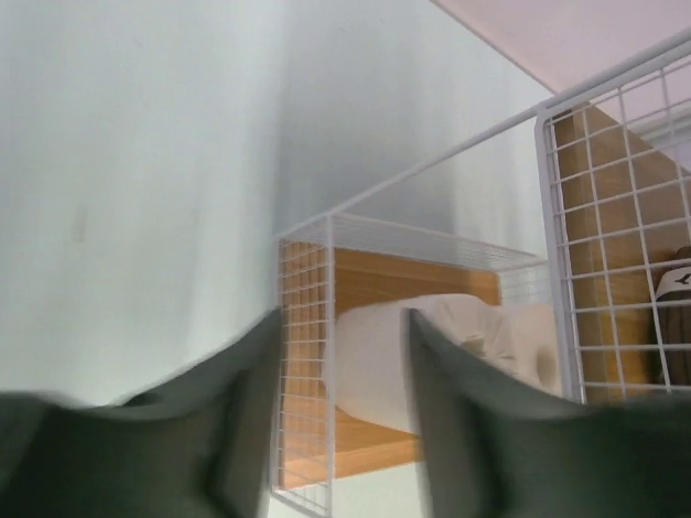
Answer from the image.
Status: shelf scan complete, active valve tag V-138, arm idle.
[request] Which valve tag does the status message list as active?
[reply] The active valve tag is V-138.
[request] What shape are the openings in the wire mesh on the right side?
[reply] The openings in the mesh are roughly rectangular.
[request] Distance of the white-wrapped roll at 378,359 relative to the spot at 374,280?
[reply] My estimate is 106 millimeters.
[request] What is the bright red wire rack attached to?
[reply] The wire rack is white rather than red, and it isn't clear what it is attached to.
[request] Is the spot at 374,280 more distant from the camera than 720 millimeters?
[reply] No.
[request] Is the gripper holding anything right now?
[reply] No, the gripper's jaws are open and don't appear to be holding anything.
